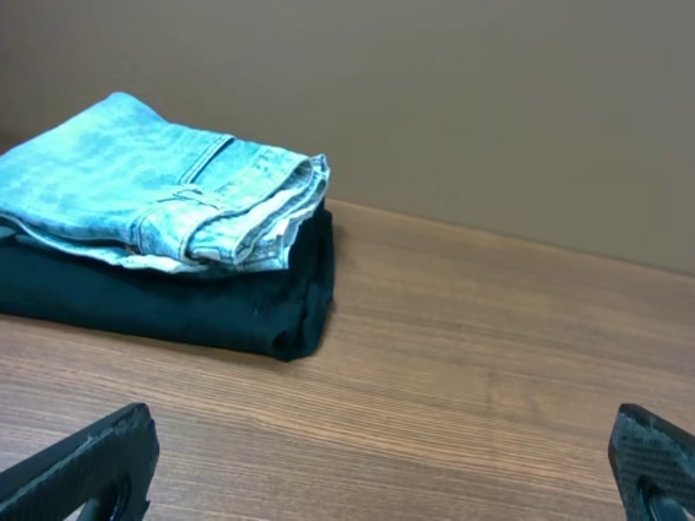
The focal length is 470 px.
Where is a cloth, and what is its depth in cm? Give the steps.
Pixel: (136, 190)
Edge pixels: (1, 156), (308, 215)
Apparent size = sqrt((308 - 1)^2 + (215 - 156)^2) = 313 px
True size ≈ 25.3 cm
Distance = focal length * true size / apparent size = 470 * 25.3 / 313 = 38.0 cm
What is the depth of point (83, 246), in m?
0.341
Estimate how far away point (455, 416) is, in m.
0.334
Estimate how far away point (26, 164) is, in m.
0.377
